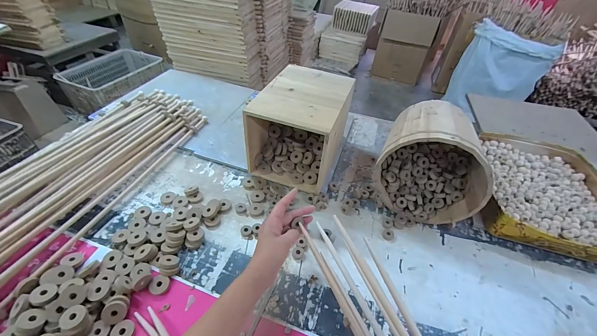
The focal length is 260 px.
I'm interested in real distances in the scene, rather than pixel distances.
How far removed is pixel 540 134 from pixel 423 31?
47.79 inches

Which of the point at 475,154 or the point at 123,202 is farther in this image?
the point at 123,202

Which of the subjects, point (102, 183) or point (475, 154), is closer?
point (475, 154)

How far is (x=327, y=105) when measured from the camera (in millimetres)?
599

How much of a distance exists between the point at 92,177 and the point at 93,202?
0.073 meters

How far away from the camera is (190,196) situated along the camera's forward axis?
2.084ft

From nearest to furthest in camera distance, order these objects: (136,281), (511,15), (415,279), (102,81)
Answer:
(136,281) → (415,279) → (511,15) → (102,81)

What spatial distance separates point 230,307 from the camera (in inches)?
13.88

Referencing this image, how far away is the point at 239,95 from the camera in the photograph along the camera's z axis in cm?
97.4

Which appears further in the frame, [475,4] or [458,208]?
[475,4]

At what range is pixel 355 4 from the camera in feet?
7.425

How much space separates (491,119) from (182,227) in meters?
1.574

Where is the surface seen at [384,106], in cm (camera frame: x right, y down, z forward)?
(67.6, -48.3, 205.7)

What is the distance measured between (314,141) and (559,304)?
60.5 centimetres

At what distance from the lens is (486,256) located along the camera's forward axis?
569mm

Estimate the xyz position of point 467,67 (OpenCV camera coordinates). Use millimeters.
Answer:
(1175, -695, 1807)

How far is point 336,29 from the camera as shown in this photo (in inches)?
93.49

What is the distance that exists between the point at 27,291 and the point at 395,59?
2493mm

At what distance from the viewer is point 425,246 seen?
0.580m

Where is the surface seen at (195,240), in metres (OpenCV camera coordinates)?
(-0.217, 0.152, 0.548)

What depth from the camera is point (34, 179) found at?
58.6 cm

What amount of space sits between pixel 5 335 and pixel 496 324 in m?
0.816

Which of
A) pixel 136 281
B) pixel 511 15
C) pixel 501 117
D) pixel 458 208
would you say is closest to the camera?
pixel 136 281
